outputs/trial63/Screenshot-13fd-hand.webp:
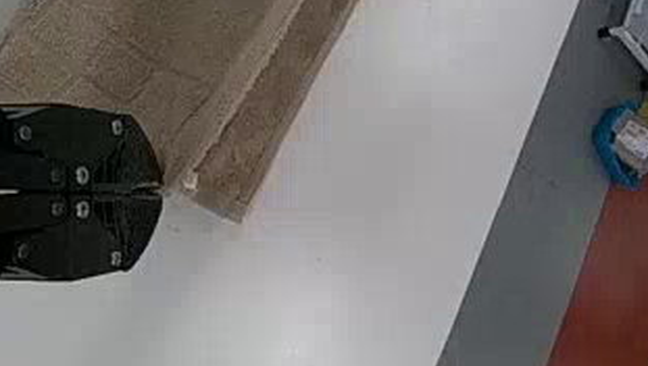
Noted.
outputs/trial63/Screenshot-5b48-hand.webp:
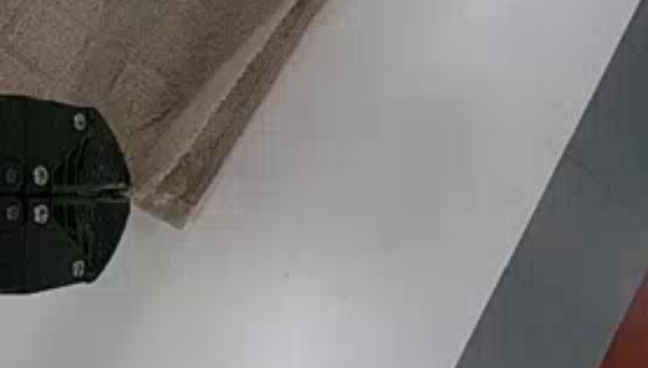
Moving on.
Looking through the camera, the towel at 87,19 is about 0.230 meters away.
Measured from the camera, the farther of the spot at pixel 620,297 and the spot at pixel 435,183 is the spot at pixel 620,297.
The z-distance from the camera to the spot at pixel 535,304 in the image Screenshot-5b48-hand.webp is 1.602 meters.
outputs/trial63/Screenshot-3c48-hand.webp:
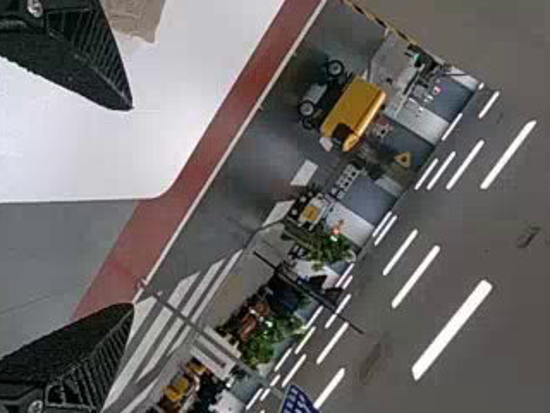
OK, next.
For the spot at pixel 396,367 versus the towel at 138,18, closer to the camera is the towel at 138,18.
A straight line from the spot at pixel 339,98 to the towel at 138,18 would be 3.917 meters long.
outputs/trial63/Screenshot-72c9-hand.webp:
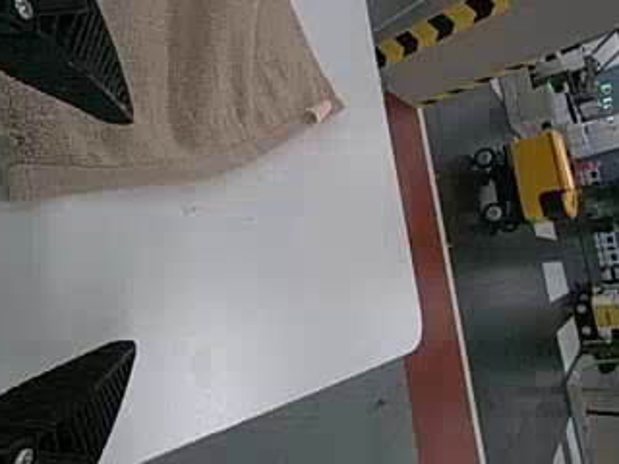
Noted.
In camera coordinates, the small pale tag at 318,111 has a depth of 0.386 meters.
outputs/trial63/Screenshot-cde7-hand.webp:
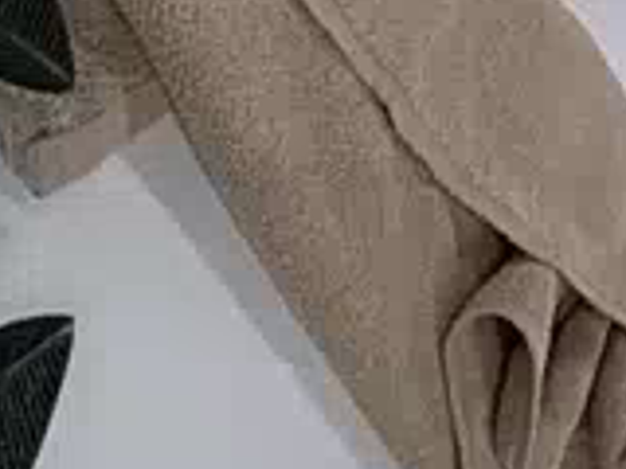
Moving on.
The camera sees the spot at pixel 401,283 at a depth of 0.311 meters.
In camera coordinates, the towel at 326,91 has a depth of 0.267 meters.
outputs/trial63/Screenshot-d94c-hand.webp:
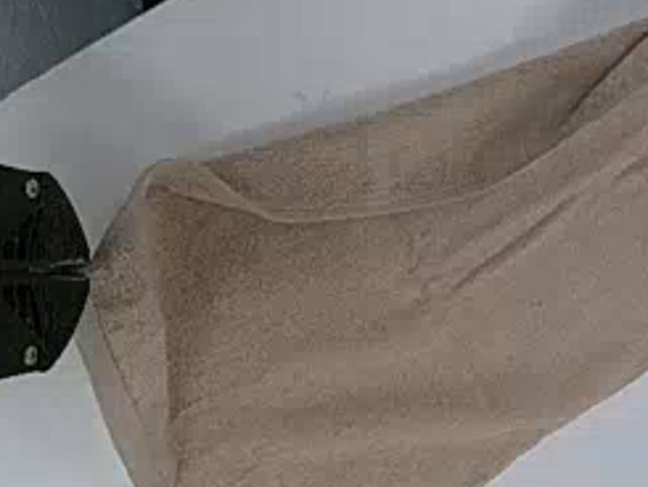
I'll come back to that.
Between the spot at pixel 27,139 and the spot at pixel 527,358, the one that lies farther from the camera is the spot at pixel 527,358.
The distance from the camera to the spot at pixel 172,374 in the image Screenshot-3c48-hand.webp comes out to 7.619 meters.
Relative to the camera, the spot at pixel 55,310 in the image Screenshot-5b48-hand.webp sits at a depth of 0.248 meters.
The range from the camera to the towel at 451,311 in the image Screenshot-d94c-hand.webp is 0.359 meters.
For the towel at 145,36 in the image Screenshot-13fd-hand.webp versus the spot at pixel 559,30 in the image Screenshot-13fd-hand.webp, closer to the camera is the towel at 145,36 in the image Screenshot-13fd-hand.webp.
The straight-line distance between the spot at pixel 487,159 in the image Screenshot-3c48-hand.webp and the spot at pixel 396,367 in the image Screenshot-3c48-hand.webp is 4.609 meters.
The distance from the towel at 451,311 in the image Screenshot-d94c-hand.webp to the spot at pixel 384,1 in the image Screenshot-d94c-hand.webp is 0.181 meters.
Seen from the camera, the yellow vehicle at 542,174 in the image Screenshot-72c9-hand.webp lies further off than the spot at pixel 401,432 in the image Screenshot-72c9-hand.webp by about 1.592 meters.
